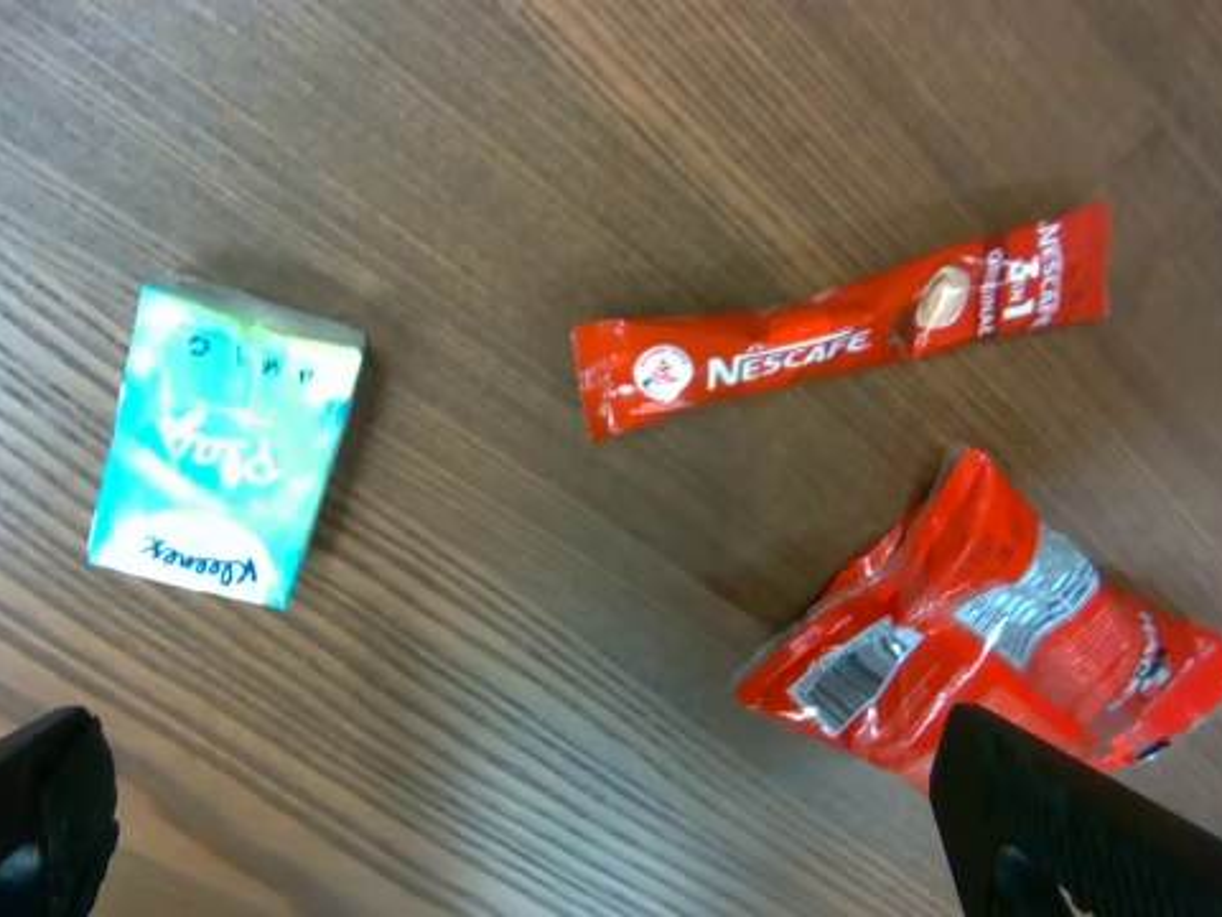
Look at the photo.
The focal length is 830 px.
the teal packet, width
50 millimetres
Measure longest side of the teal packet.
74 millimetres
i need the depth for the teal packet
189 millimetres
